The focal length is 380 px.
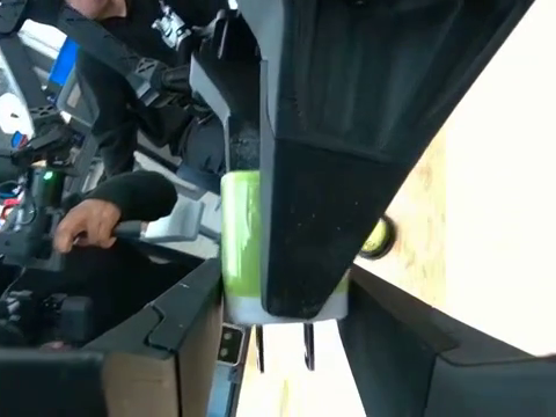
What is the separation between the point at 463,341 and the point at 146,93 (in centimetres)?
72.7

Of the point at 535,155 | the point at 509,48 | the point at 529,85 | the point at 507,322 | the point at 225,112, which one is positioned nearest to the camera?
the point at 225,112

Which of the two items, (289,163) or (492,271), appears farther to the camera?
(492,271)

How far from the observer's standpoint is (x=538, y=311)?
25.1cm

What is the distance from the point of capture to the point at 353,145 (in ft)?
0.215

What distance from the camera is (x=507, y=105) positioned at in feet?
1.039

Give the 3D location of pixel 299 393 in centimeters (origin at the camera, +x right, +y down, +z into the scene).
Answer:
(2.0, 17.7, 36.4)

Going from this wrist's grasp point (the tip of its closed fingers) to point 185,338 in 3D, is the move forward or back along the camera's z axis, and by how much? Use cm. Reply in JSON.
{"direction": "back", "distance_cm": 4.6}

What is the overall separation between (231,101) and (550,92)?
0.931 ft

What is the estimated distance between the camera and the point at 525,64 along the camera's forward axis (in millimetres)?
319

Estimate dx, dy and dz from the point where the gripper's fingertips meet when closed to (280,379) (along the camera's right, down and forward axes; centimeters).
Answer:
(0.2, 15.6, 27.8)

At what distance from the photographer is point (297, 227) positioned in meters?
0.071

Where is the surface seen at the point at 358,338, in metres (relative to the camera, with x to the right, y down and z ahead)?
(0.018, 0.030, 0.089)

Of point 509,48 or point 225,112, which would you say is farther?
point 509,48

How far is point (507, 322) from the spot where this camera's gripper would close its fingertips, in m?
0.220

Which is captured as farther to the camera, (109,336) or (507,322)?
(507,322)

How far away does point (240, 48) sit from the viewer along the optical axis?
0.420ft

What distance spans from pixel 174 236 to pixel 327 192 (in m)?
0.790

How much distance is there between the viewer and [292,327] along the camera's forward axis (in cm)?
40.3

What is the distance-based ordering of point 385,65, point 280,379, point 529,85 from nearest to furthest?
point 385,65 → point 529,85 → point 280,379

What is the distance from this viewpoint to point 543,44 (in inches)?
12.36

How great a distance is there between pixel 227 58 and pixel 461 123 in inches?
10.93

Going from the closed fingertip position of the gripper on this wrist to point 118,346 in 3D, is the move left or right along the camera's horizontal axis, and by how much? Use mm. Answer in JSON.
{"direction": "left", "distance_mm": 25}

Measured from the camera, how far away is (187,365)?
0.064m

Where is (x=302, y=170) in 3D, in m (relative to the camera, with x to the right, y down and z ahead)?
(0.004, -0.007, 0.066)

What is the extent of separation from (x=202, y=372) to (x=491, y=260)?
0.866 feet
